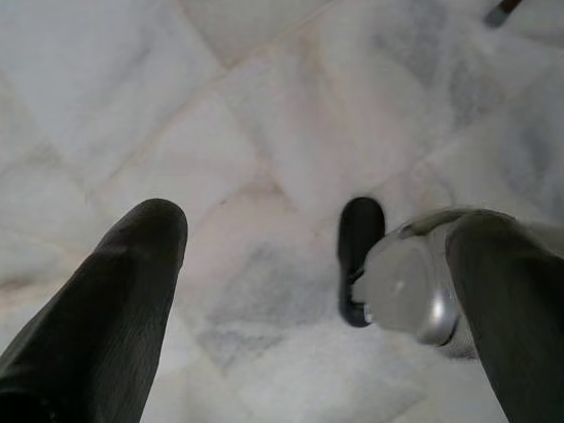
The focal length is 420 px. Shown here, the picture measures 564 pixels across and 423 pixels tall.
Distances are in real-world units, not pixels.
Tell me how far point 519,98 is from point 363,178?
25.8 cm

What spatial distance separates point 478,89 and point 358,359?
1.447 feet

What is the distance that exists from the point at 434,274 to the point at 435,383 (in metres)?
0.447

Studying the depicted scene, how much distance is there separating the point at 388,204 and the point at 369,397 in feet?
0.968

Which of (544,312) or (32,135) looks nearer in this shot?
(544,312)

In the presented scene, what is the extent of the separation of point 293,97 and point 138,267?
1.885ft

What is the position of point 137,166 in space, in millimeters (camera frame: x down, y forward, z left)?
(-68, 630, 220)

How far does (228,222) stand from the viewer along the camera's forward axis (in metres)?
0.626

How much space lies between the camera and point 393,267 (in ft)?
1.031

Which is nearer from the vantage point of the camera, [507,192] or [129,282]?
[129,282]

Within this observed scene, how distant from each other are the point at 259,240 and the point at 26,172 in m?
0.374

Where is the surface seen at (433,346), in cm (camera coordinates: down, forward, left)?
(8.5, 25.9, -9.6)

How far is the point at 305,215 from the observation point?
62.1 cm

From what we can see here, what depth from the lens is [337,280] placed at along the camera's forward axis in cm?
62.1

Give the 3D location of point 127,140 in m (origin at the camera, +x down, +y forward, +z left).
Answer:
(-0.107, 0.629, 0.235)

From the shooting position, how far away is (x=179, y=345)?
63.4cm

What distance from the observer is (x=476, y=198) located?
61.3cm

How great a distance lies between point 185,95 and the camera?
0.622 meters

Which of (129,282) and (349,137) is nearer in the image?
(129,282)

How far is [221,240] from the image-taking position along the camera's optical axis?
2.056ft

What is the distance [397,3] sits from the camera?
1.994 feet
